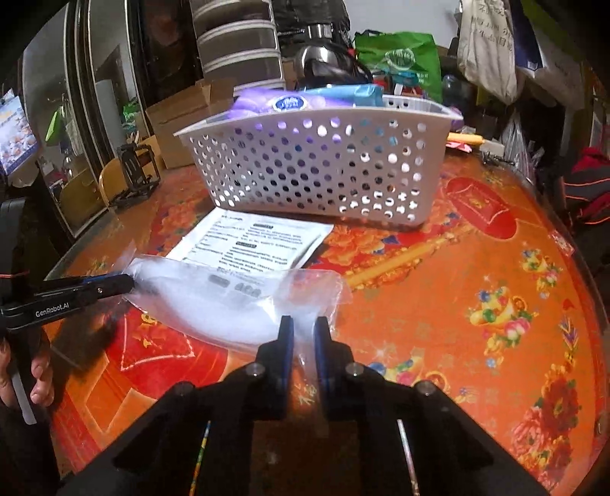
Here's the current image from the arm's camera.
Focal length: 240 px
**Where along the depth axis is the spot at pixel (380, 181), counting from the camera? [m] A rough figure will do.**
Somewhere near 0.19 m.

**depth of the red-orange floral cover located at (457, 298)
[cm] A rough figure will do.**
Maybe 16 cm.

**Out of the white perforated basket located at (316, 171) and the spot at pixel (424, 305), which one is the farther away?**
The white perforated basket located at (316, 171) is deeper.

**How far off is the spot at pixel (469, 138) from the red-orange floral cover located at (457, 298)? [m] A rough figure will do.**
The distance is about 0.47 m.

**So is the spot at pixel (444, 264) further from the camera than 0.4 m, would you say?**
No.

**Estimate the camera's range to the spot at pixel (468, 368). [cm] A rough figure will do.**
12 cm.

